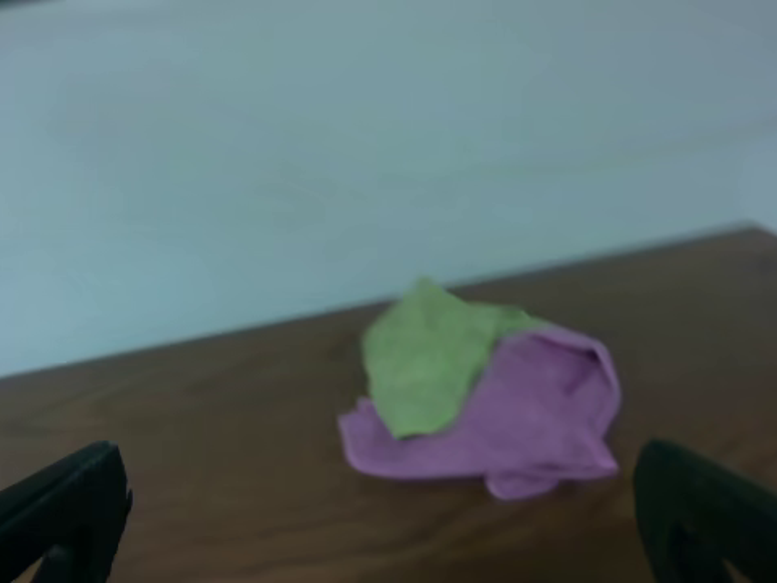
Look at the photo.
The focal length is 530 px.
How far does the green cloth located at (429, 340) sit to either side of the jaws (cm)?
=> right by 4.9 cm
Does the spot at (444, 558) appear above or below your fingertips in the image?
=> below
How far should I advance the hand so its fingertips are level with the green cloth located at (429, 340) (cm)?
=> roughly 34.0 cm
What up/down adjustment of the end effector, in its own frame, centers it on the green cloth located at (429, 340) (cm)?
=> down by 16.8 cm
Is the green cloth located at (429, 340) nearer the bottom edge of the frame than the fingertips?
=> no
